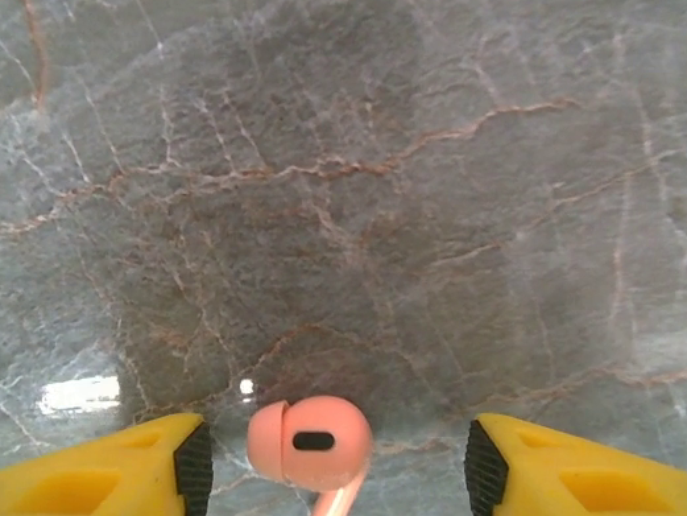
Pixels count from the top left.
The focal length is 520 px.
- point-to-point distance the loose pink earbud located at (306, 442)–the spot at pixel (90, 102): 6 centimetres
- the loose pink earbud located at (306, 442) depth from viewpoint: 9 centimetres
- range the spot at pixel (669, 61) to the spot at pixel (303, 61): 6 centimetres
- the spot at pixel (393, 165) camera distance: 8 centimetres
- the spot at pixel (209, 323) depth: 9 centimetres
